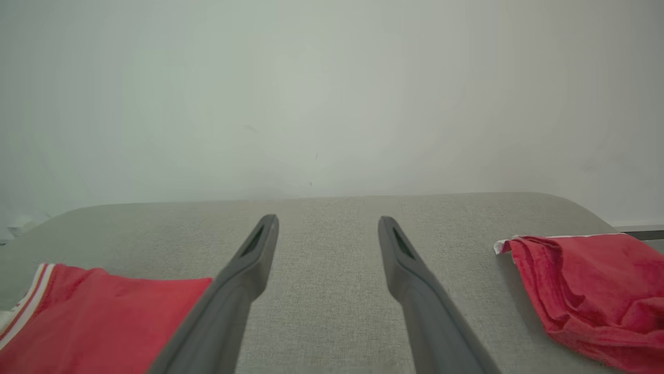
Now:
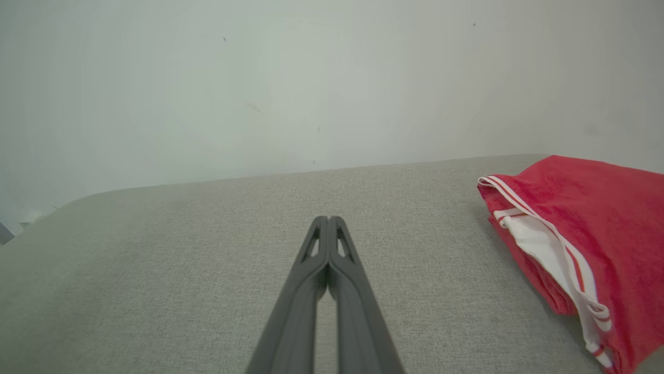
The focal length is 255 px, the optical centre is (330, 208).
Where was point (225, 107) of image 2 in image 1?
[225, 127]
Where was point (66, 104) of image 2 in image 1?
[65, 114]
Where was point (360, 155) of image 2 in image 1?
[358, 181]
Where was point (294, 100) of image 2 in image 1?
[294, 124]
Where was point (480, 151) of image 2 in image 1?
[477, 183]
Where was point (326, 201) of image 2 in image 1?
[318, 236]
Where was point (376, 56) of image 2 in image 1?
[377, 87]
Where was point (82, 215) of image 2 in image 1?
[68, 233]
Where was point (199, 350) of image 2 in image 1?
out of view
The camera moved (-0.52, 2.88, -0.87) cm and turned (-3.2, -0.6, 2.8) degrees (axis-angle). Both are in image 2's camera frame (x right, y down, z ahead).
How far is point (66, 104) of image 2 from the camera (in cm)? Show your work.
Match in image 1: (65, 114)
Lens distortion: too large to triangulate
Depth by eye ≈ 70.9 cm
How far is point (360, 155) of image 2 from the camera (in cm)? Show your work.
Match in image 1: (358, 181)
Lens distortion: small
Corrected for the turn = (358, 181) rotated by (3.2, 0.6, -2.8) degrees = (359, 165)
Disparity in y = 165 − 155 = 10 px
Pixels from centre = 165 − 208 = -43 px
Depth = (focal length × move down − pixels from centre × move ahead) / disparity = (255 × 2.88 − (-43) × (-0.87)) / 10 = (734.4 − 37.41) / 10 = 696.99 / 10 = 69.7 cm
